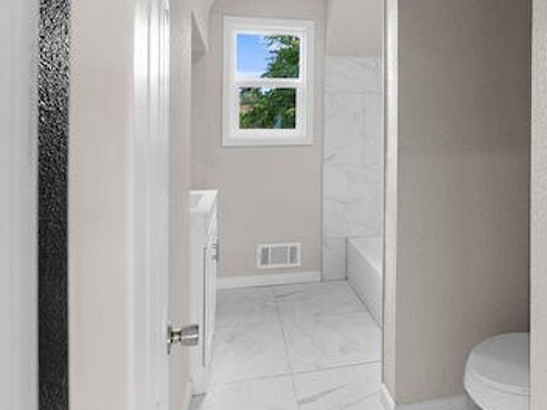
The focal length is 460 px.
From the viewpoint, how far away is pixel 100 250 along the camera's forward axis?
369 millimetres

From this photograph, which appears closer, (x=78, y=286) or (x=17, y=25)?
(x=17, y=25)

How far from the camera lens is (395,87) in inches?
71.8

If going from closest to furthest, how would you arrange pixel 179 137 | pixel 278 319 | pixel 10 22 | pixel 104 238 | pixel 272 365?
pixel 10 22 → pixel 104 238 → pixel 179 137 → pixel 272 365 → pixel 278 319

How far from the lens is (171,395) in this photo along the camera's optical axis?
5.57 ft

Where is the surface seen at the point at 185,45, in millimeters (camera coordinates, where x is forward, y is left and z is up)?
(1900, 337, 642)

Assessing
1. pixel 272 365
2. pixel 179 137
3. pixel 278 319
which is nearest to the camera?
pixel 179 137

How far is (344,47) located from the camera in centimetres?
361

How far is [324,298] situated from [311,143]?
1.23 meters

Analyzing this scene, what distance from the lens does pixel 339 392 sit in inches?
88.4

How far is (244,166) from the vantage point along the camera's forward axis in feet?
12.2

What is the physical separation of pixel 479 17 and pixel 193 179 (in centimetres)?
222

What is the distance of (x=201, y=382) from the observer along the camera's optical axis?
230 cm

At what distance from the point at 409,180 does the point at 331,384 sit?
3.70 feet

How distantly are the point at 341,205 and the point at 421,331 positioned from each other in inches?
77.4

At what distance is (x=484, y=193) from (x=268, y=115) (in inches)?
87.7

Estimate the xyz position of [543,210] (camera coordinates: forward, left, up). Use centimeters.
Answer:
(107, -68, -2)

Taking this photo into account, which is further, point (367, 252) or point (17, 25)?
point (367, 252)

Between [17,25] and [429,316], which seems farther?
[429,316]

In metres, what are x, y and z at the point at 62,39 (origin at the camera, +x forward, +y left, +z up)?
(0.35, 0.14, 0.12)

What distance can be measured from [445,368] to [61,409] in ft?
6.25

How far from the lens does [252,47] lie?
371 cm

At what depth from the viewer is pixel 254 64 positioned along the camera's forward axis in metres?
3.72
